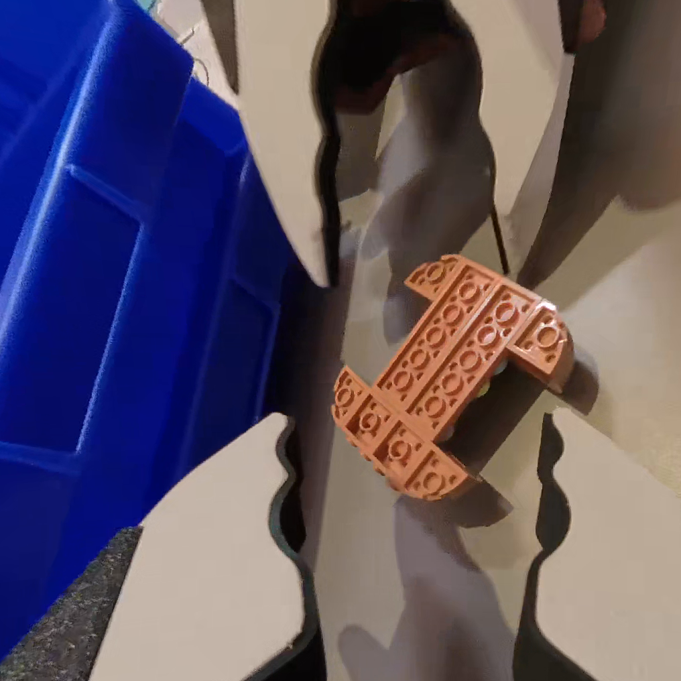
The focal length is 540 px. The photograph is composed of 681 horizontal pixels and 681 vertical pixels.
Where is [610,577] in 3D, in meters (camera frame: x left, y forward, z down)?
(-0.040, 0.069, 0.034)

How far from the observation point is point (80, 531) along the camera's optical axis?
14.5 cm

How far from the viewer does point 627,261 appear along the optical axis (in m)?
0.15

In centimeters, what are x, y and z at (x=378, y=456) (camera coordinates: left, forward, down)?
(-1.2, 15.5, 3.5)

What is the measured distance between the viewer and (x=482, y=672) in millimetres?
126

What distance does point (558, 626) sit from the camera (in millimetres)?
62

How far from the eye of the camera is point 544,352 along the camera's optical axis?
13.5 centimetres

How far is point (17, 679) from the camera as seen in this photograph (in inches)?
2.61

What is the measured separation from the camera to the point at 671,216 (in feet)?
0.50

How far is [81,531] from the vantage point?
0.15 m

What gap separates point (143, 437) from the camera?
167 millimetres

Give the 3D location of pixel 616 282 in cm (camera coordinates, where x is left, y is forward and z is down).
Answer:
(-8.1, 15.3, -1.6)
